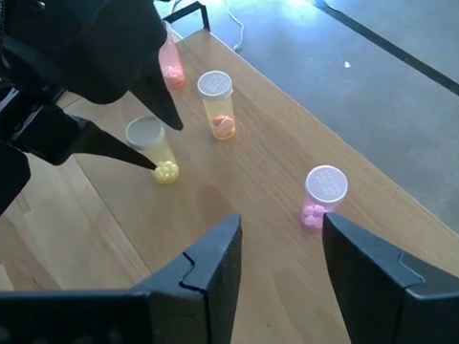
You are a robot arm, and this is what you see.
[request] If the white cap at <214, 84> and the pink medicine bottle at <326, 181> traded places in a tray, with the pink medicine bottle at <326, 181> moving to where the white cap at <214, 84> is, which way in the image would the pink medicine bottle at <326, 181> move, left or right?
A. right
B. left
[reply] B.
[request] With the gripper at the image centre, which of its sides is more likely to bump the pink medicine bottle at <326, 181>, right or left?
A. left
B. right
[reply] B.
